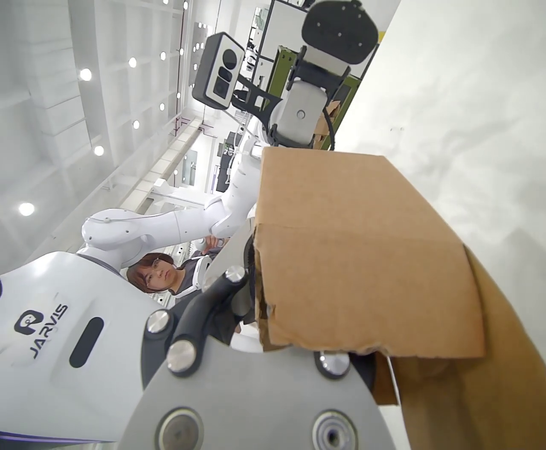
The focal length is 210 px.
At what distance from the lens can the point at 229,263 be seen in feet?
0.304

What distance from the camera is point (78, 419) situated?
236mm

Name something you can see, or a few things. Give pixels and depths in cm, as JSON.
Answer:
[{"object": "carton", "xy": [349, 256], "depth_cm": 6.8}]

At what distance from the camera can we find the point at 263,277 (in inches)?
2.53

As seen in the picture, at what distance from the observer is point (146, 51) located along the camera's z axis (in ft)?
16.109

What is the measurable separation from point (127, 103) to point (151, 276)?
5.753 metres

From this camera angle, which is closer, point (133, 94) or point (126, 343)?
point (126, 343)

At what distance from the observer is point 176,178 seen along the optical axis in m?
6.266

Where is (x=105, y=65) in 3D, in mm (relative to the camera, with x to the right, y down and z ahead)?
(-3373, -3178, 4030)

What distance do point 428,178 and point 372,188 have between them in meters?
0.220

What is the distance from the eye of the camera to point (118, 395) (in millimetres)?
275

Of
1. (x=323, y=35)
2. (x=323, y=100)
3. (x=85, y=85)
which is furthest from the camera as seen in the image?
(x=85, y=85)

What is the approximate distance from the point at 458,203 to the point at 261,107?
263 mm

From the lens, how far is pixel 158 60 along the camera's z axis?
5359 millimetres

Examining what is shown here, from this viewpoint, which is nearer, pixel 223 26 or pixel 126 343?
pixel 126 343

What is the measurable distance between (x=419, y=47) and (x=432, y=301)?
0.417 metres

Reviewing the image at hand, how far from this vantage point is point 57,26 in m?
3.153

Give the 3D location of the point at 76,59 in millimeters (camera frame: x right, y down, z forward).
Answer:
(-3851, -3200, 3803)
